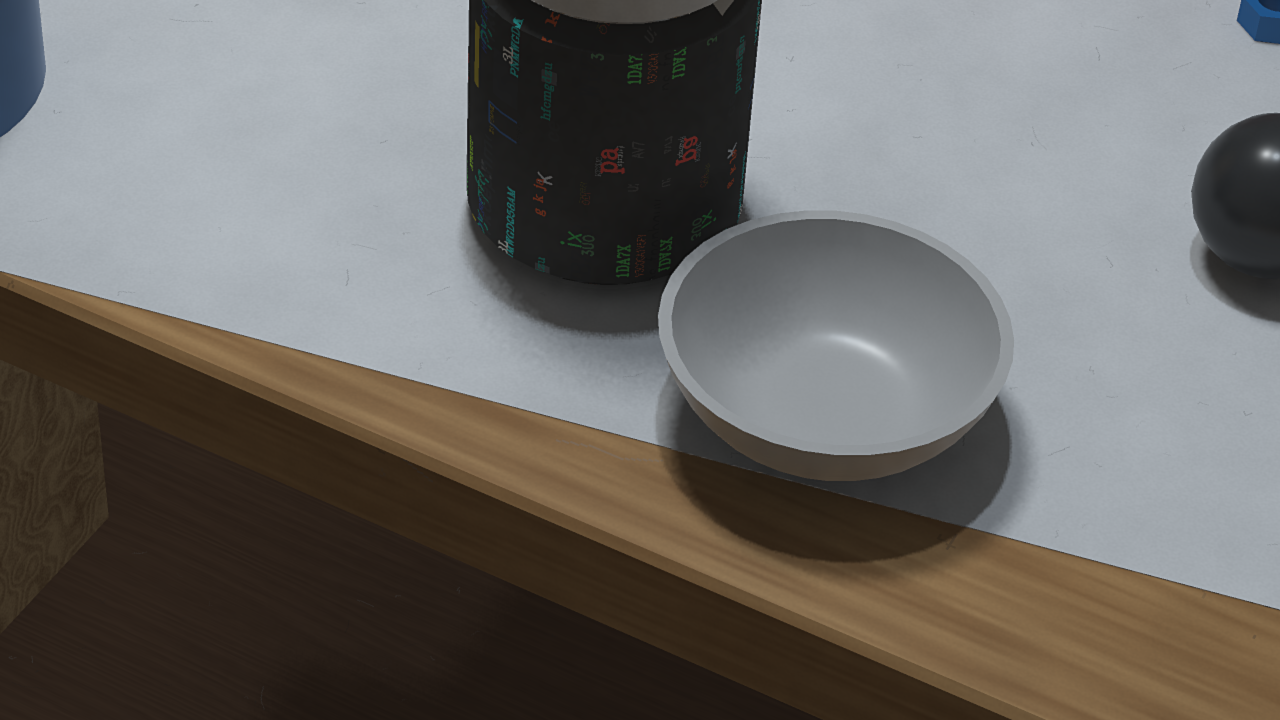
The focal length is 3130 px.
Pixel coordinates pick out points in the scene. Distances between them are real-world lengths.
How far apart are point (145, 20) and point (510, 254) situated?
13.4 centimetres

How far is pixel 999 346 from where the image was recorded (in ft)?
2.294

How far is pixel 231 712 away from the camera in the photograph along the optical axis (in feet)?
5.653

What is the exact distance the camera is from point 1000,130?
796 mm

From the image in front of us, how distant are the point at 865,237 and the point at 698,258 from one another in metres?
0.042

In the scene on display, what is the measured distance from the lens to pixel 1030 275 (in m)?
0.757

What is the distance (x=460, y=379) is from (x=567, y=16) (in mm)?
89

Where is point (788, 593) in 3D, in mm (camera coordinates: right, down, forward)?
(32, 51, 679)

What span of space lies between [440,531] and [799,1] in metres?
0.198

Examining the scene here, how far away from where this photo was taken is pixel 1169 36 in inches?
32.59

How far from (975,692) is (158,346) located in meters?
0.207

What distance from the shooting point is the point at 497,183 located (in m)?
0.733

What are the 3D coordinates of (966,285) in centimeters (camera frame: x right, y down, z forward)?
(7.5, -1.7, 71.6)

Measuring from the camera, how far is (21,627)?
1760 millimetres

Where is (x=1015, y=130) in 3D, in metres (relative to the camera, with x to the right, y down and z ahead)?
(0.095, -0.058, 0.797)

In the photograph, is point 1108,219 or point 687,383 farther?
point 1108,219

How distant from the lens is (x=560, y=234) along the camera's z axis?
730 mm

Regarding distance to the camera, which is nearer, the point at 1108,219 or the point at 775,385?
the point at 775,385

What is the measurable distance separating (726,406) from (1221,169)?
13.4cm

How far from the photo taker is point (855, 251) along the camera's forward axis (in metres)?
0.730
